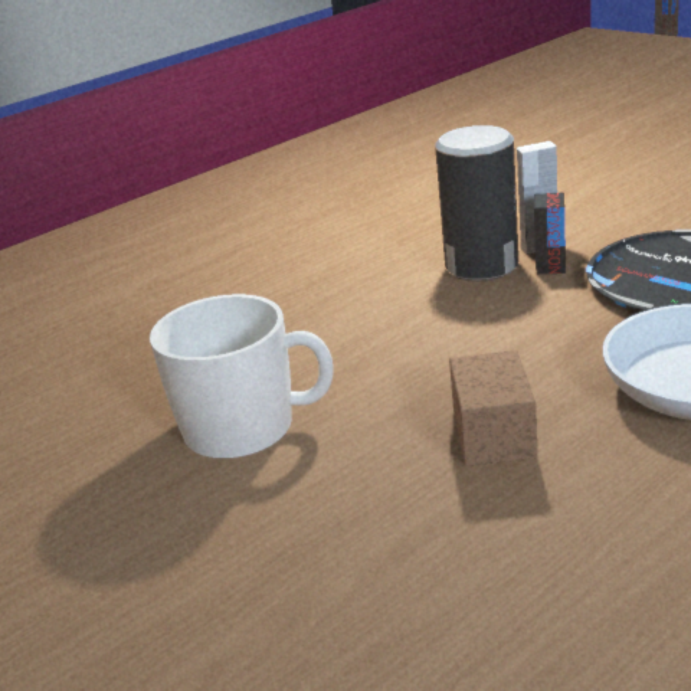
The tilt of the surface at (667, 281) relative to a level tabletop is 0 deg.
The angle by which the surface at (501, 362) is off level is 0 deg.
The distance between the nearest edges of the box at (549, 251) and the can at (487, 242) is 15 millimeters.
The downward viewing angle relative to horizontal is 29 deg.
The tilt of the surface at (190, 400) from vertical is 4 deg.
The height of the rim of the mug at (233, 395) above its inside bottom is 79 millimeters.
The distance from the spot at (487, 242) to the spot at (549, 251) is 55 millimeters.
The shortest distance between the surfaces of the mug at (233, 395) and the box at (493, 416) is 81 millimeters.
